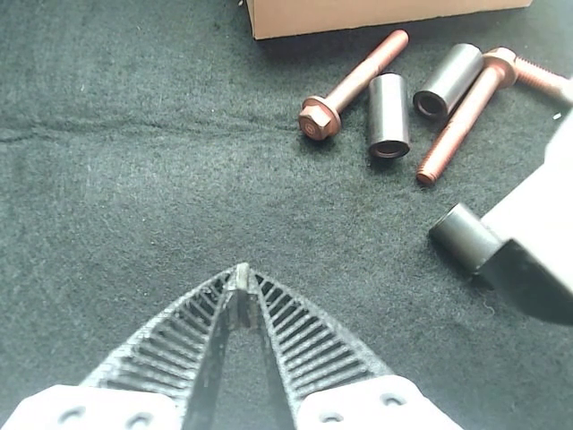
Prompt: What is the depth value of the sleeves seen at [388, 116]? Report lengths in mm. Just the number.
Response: 168

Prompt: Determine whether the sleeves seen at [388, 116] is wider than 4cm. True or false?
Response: false

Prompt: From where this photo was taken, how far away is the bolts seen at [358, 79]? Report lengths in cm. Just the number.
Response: 17.8

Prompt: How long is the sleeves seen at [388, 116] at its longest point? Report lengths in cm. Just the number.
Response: 3.6

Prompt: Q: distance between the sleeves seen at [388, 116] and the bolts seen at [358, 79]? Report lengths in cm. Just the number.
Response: 2.3

